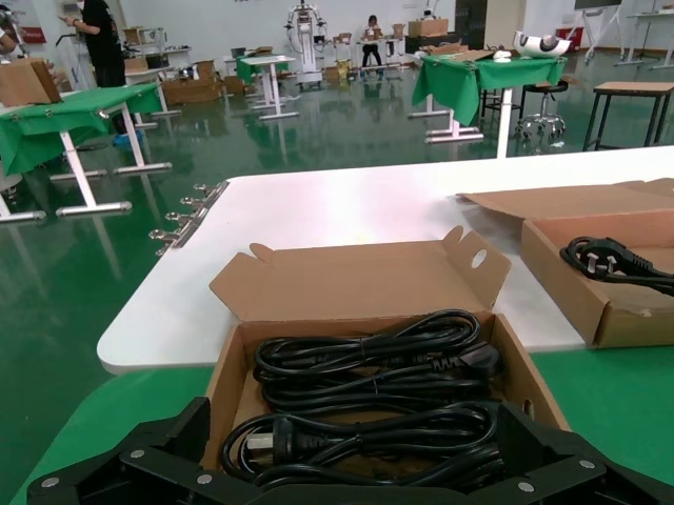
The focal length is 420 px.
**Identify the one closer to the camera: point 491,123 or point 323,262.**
Point 323,262.

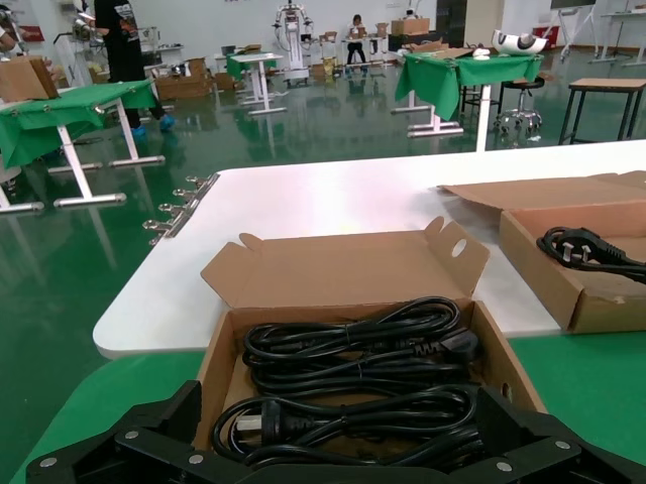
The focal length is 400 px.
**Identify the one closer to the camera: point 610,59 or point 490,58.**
Point 490,58.

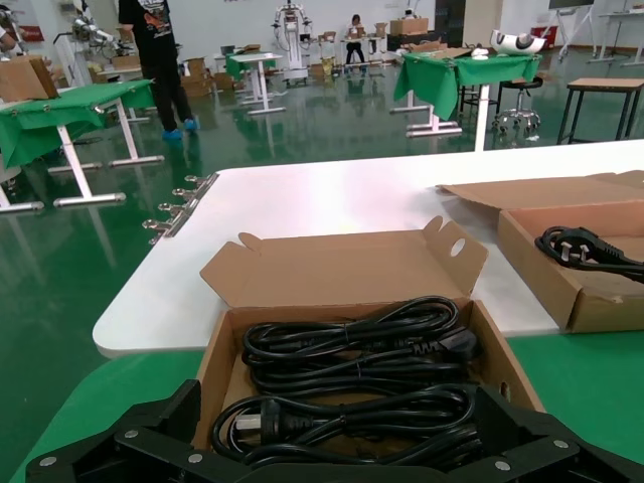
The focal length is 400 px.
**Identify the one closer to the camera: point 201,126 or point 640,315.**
Point 640,315.

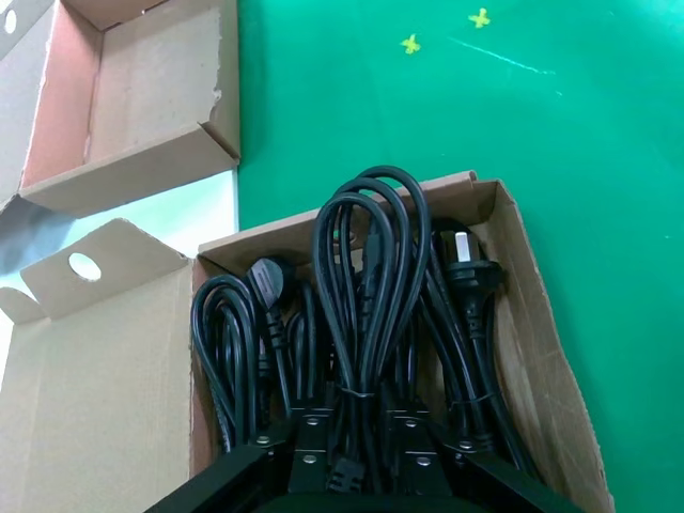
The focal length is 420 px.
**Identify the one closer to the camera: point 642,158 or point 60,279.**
Point 642,158.

